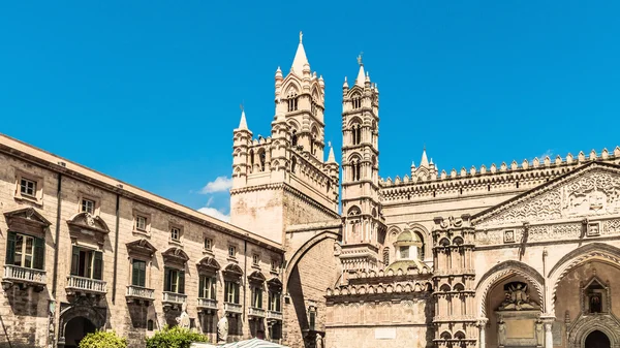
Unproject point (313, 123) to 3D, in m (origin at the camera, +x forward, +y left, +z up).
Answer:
(73.69, -0.37, 5.16)

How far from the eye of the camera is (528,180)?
53688 millimetres

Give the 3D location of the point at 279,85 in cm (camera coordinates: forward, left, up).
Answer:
(7275, 307, 895)

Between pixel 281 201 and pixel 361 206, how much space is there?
927 cm

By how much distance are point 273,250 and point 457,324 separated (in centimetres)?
1994

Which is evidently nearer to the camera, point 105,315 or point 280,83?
point 105,315

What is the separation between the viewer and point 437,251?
137 feet

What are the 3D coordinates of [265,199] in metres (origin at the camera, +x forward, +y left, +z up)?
(61.72, 3.84, -2.21)

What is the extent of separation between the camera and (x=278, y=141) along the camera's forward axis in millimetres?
62562

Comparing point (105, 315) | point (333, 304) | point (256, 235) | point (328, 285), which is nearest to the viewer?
point (105, 315)

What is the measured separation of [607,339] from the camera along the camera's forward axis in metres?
42.3

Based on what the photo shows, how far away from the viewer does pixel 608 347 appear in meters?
42.1

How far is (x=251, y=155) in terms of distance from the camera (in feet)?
212

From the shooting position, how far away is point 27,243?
33.1 m

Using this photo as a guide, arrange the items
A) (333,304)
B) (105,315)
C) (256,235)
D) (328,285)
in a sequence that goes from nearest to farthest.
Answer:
(105,315)
(333,304)
(256,235)
(328,285)

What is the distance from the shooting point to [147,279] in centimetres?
4059

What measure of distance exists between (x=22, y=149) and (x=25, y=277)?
6129 millimetres

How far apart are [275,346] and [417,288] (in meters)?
22.8

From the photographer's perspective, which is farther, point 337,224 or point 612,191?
point 337,224

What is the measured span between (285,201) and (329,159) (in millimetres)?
15642

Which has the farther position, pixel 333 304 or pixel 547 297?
pixel 333 304

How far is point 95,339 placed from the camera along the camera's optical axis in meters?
34.0

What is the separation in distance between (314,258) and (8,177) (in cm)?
3449
